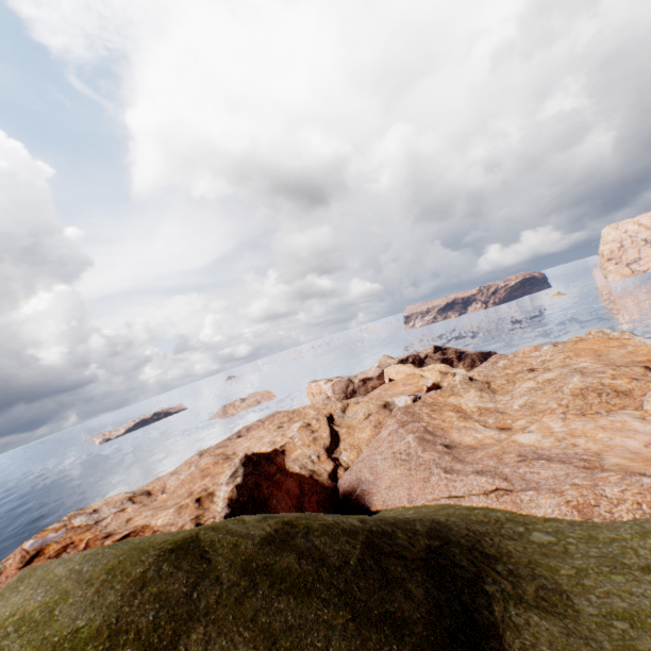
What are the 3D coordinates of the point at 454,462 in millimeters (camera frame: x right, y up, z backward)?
(10912, -11660, -28646)

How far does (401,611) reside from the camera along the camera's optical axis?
9.25m

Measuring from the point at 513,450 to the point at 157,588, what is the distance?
27.3 meters

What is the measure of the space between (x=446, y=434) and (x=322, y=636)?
3030 centimetres

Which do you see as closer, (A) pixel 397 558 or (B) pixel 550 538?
(A) pixel 397 558

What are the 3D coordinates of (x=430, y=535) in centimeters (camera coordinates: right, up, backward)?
(447, -901, -1445)

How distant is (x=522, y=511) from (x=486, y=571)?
10.9 meters

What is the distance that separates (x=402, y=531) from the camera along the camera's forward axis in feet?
45.8

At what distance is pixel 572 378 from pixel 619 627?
31.3 m

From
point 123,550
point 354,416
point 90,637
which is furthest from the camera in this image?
point 354,416

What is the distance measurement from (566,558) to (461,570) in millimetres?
6185

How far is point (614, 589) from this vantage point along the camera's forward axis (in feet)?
39.4

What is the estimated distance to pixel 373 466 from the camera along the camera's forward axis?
36708 millimetres

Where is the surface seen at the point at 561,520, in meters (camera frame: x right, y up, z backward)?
(13.13, -10.96, -18.89)

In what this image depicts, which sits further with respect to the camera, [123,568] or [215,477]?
[215,477]

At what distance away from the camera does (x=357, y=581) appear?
32.4 feet

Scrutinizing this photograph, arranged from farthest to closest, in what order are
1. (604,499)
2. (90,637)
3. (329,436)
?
(329,436) → (604,499) → (90,637)

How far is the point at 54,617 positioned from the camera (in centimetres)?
779

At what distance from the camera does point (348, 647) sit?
7.89 metres

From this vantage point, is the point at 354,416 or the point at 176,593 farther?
the point at 354,416

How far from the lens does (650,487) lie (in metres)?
18.1

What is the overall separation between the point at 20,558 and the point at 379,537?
85.2ft

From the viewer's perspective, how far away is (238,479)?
23833 millimetres
